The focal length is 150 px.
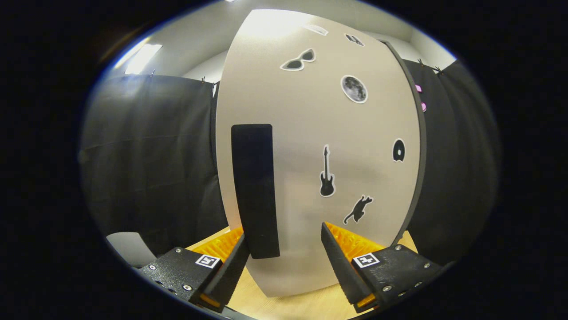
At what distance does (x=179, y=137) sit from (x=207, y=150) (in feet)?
0.87

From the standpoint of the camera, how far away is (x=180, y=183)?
32.91 inches

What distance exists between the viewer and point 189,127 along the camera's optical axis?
0.90 m

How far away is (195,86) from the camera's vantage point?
2.946 feet

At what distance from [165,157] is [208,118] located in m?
0.52

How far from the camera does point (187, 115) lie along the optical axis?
0.87 m

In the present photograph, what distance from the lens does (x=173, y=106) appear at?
75.6cm

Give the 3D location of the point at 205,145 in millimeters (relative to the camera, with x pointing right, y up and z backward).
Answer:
(-656, 185, -1019)

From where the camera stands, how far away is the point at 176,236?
729 millimetres

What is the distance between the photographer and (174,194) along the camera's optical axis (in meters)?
0.79

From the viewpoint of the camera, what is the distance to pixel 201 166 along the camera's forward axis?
988 millimetres

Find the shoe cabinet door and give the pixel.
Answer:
[311, 133]

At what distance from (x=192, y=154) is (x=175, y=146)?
6.23 inches

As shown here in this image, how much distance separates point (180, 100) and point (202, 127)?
13.91 inches

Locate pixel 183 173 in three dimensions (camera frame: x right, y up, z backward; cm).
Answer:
(-75.8, -6.0, -86.4)
